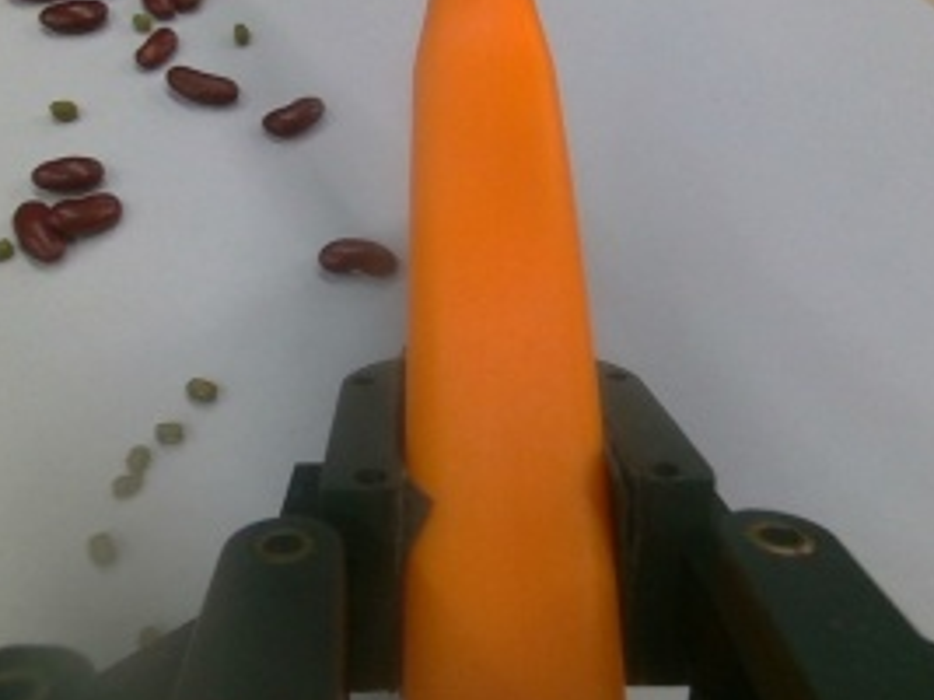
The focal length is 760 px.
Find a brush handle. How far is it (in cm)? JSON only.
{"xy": [501, 362], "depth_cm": 8.1}
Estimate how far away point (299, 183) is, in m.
0.180
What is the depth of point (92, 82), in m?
0.184
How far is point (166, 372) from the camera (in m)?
0.152
